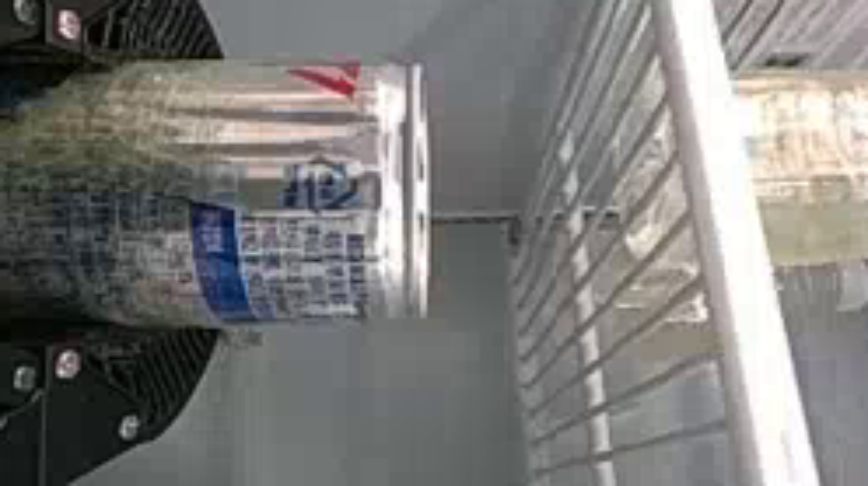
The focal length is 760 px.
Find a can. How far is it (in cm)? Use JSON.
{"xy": [155, 194], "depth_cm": 13.5}
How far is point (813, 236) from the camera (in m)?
0.23
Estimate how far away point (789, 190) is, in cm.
21.9
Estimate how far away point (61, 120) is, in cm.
13.8
